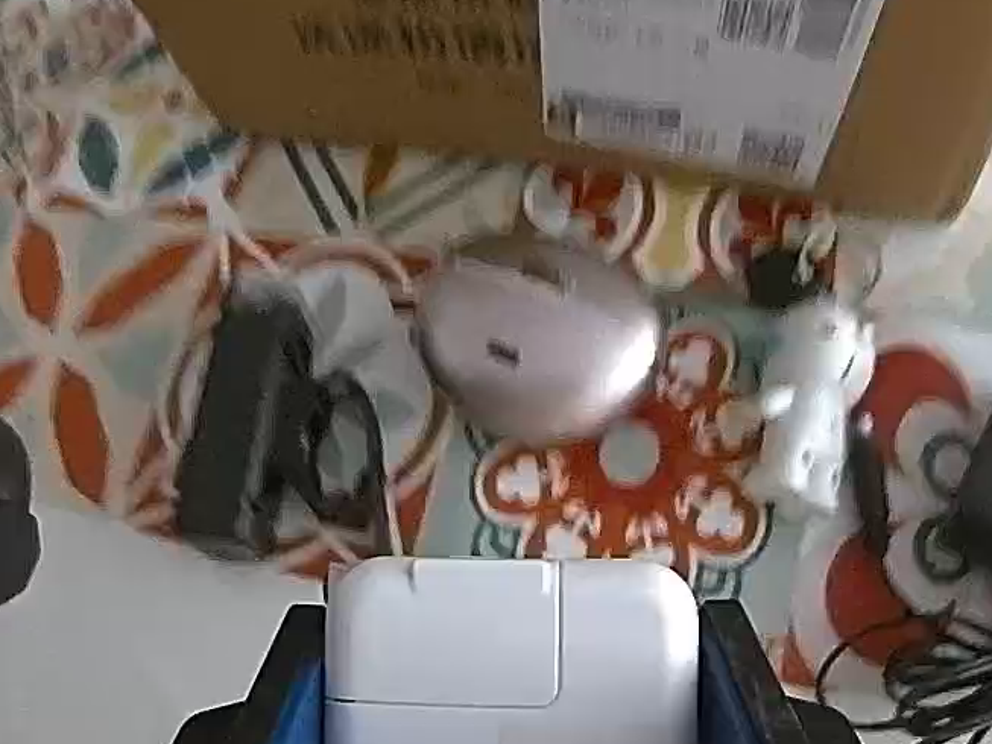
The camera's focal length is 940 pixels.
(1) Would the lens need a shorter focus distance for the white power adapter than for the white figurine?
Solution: Yes
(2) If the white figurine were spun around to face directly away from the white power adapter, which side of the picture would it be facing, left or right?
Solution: Right
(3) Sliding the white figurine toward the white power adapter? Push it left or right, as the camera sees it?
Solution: Left
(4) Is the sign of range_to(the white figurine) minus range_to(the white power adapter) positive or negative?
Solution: Positive
